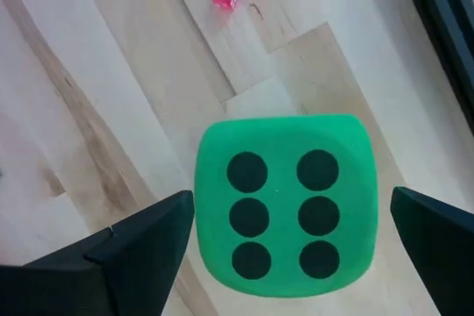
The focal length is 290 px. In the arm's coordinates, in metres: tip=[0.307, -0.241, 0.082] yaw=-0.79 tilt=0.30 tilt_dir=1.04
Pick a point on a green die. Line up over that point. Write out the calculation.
Green die: at (286, 190)
Spot straight below the gripper: (299, 200)
Error right in the image ≈ -0.005 m
Error up in the image ≈ 0.004 m
Image right, in the arm's axes = (cos(yaw), sin(yaw)) = (cos(-0.79), sin(-0.79)) = (0.704, -0.710)
Image up, in the arm's axes = (-sin(yaw), cos(yaw)) = (0.710, 0.704)
Move = error right × image right + error up × image up = -0.005 × (0.704, -0.710) + 0.004 × (0.710, 0.704) = (-0.001, 0.006) m
Goal = tip + move = (0.307, -0.241) + (-0.001, 0.006) = (0.306, -0.235) m
Distance to move = √((-0.001)² + 0.006²) = 0.006 m
Lined up already (within 0.02 m)? 0.006 < 0.02, so yes
